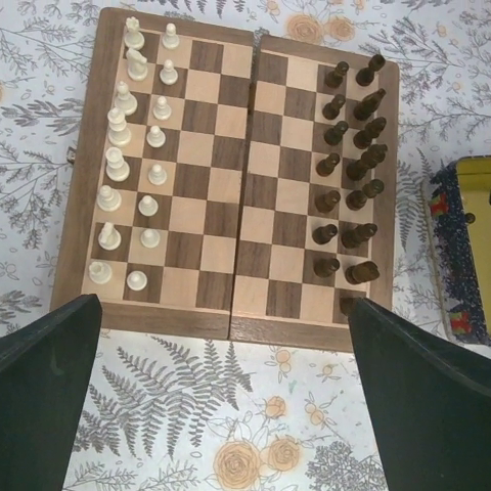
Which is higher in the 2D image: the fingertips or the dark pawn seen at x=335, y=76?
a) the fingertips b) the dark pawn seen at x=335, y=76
b
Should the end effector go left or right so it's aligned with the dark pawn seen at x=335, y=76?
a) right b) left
a
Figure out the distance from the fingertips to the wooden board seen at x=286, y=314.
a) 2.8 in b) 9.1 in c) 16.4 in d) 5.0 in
b
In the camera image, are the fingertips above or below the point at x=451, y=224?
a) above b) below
b
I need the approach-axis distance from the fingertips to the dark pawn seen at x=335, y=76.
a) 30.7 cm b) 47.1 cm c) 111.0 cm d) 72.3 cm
a
